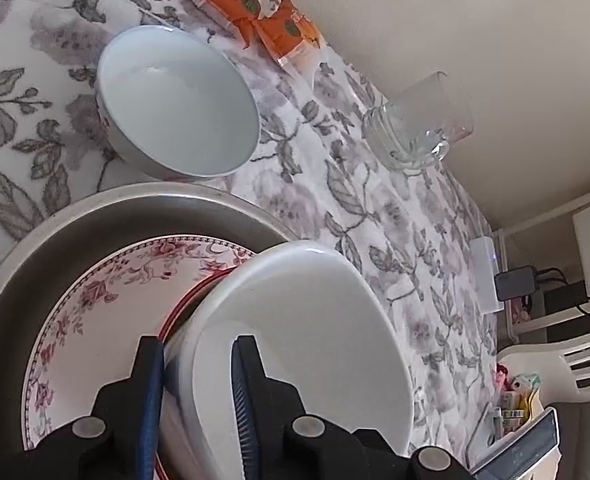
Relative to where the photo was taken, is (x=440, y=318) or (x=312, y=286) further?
(x=440, y=318)

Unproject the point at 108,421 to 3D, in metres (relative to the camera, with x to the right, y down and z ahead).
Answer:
(-0.038, 0.040, 0.077)

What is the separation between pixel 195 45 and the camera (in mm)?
262

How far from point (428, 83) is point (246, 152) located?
276 mm

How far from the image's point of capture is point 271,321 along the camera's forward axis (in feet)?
0.541

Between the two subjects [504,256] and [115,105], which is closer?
[115,105]

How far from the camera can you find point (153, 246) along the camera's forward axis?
190 mm

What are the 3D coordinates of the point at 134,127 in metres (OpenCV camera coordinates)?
(-0.096, -0.070, 0.235)

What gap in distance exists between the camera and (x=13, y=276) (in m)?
0.138

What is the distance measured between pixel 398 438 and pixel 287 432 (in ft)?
0.328

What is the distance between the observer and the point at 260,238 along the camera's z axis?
0.238 metres

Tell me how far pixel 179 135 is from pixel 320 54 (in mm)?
219

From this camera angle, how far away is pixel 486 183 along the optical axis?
716 millimetres

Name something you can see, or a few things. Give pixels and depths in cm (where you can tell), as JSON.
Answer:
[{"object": "large white bowl", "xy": [305, 353], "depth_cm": 16.8}, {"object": "glass mug", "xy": [413, 121]}, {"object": "floral plate", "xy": [101, 311], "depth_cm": 17.9}, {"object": "round metal pan", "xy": [20, 277], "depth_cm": 14.2}, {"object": "smaller white bowl", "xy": [176, 100], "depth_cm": 26.2}]

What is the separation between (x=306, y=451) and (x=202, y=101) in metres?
0.250

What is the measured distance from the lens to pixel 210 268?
222mm

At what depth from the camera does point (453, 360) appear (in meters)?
0.490
